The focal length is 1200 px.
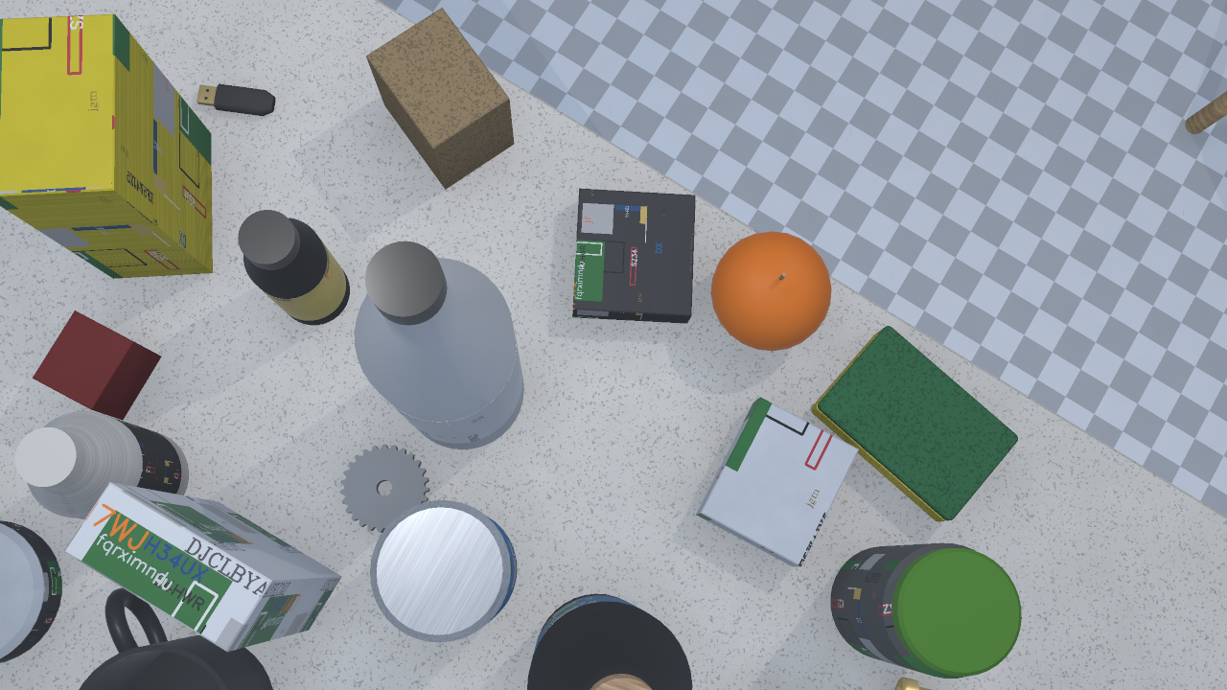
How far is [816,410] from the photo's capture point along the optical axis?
2.475ft

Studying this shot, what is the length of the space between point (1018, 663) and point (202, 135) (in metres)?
0.61

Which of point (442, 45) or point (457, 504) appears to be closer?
point (457, 504)

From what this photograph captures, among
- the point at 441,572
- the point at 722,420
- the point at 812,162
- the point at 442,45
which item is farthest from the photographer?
the point at 812,162

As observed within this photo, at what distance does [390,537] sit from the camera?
0.64 m

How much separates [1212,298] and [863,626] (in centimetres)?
134.7

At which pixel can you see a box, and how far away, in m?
(777, 482), 0.731 m

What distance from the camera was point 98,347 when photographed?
703 mm

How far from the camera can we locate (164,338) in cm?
75.8

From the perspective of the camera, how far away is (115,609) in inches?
25.82

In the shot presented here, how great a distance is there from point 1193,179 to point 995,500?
4.138ft

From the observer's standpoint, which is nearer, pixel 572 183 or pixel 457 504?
pixel 457 504

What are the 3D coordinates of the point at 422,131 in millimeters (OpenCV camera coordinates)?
(-112, -125, 706)

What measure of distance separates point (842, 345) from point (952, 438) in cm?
9.1

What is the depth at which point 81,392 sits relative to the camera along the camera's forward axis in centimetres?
69.8

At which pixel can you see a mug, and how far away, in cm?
[167,664], 71.9 cm

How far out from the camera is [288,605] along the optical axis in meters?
0.62

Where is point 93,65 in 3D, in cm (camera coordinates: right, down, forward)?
(-26.2, -14.1, 60.6)

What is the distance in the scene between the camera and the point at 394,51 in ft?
2.34
